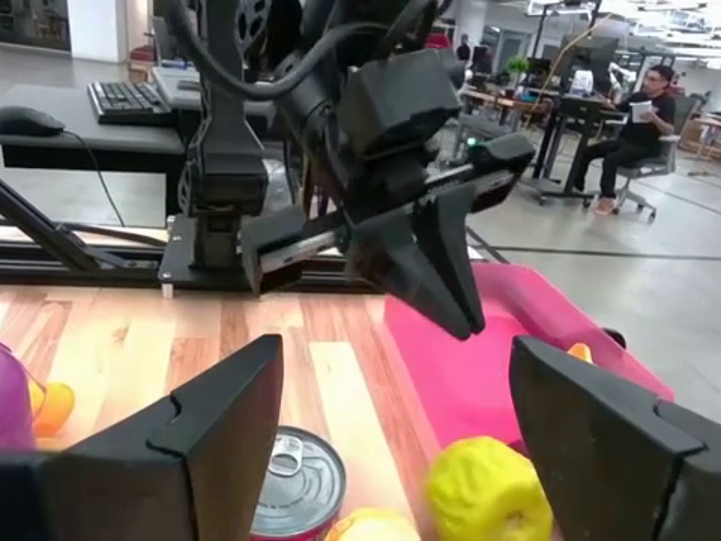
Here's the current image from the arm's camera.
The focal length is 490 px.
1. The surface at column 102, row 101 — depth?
99.5 centimetres
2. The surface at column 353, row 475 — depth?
35.0 centimetres
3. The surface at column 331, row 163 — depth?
26.9 centimetres
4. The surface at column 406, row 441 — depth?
39.0 centimetres
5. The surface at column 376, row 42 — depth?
25.7 centimetres
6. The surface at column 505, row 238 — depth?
350.8 centimetres
